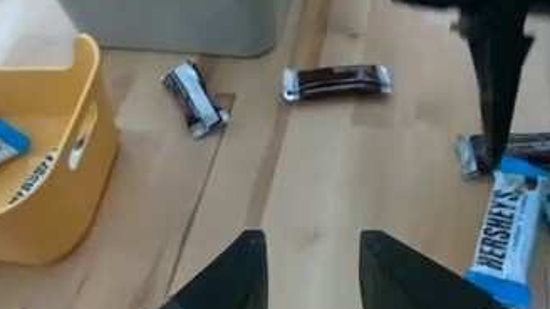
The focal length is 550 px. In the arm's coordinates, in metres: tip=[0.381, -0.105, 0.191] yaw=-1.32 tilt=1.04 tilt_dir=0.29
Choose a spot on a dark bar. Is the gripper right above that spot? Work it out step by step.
Dark bar: at (529, 151)
Where the gripper would land: below the picture
Gap right in the picture ≈ 0.143 m
Gap up in the picture ≈ 0.163 m
Picture right, in the arm's axes = (cos(yaw), sin(yaw)) = (cos(-1.32), sin(-1.32)) = (0.248, -0.969)
Picture up, in the arm's axes = (-sin(yaw), cos(yaw)) = (0.969, 0.248)
Move = gap right × picture right + gap up × picture up = 0.143 × (0.248, -0.969) + 0.163 × (0.969, 0.248) = (0.193, -0.098) m
New position = tip + move = (0.381, -0.105) + (0.193, -0.098) = (0.574, -0.203) m
Length of the move = √(0.193² + (-0.098)²) = 0.216 m
Lined up (within 0.02 m)? 0.216 ≥ 0.02, so no
